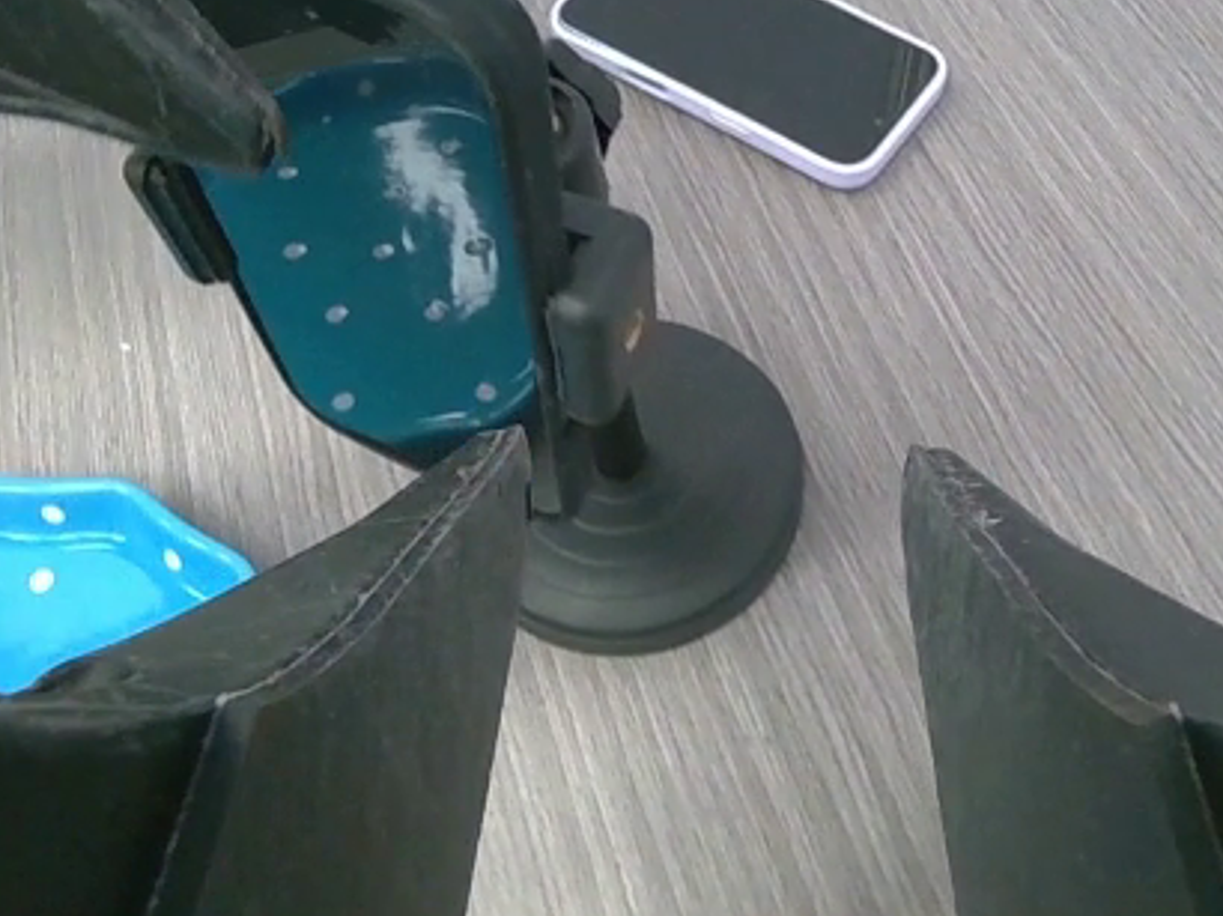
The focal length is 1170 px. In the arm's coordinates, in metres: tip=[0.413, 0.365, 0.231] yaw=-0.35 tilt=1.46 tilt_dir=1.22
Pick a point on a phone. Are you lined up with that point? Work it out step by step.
Phone: at (765, 58)
Going straight down, the gripper lands at: (715, 812)
Offset right in the picture ≈ 0.015 m
Offset up in the picture ≈ 0.274 m
Picture right, in the arm's axes = (cos(yaw), sin(yaw)) = (cos(-0.35), sin(-0.35)) = (0.939, -0.343)
Picture up, in the arm's axes = (-sin(yaw), cos(yaw)) = (0.343, 0.939)
Move = offset right × picture right + offset up × picture up = 0.015 × (0.939, -0.343) + 0.274 × (0.343, 0.939) = (0.108, 0.252) m
Goal = tip + move = (0.413, 0.365) + (0.108, 0.252) = (0.521, 0.617) m
Length of the move = √(0.108² + 0.252²) = 0.274 m
Lined up (within 0.02 m)? 0.274 ≥ 0.02, so no
